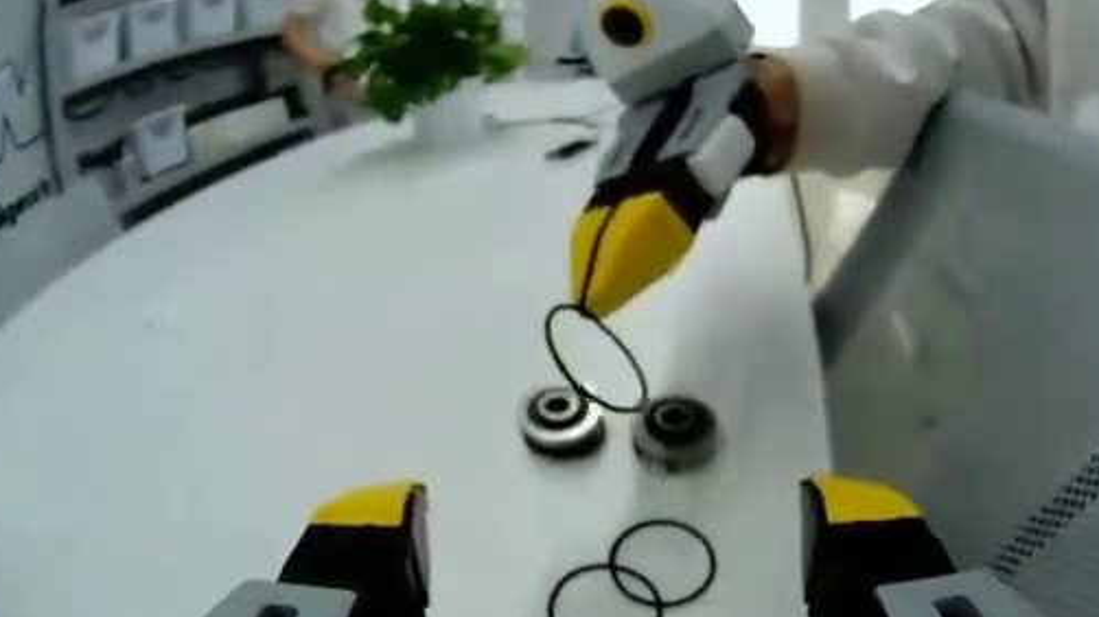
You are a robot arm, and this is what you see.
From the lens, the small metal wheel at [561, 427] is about 0.214m away.
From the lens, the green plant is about 0.703m away.
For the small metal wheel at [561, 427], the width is 0.040m.
